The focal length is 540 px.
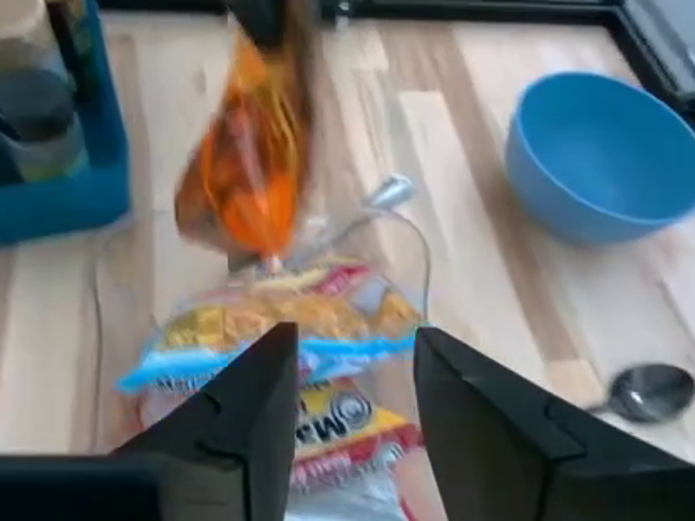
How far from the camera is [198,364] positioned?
9.29 inches

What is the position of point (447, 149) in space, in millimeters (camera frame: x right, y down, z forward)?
(87, -96, 482)

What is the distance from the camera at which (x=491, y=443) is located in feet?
0.235

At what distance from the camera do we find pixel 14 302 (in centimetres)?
33.8

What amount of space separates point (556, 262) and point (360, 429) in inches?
9.84

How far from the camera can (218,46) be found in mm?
497

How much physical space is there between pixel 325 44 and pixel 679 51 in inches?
90.11

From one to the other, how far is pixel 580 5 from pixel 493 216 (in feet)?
1.038

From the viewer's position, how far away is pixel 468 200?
1.497 feet

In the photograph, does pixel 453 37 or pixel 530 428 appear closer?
pixel 530 428

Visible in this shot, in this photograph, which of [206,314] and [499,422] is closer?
[499,422]

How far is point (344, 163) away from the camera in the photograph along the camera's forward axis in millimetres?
452

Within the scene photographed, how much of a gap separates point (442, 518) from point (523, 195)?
0.784ft

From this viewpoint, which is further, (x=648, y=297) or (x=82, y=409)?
(x=648, y=297)

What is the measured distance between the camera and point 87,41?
0.393 meters

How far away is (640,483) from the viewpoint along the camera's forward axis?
0.152ft

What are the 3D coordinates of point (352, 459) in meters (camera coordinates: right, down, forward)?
(0.002, 0.093, 0.255)
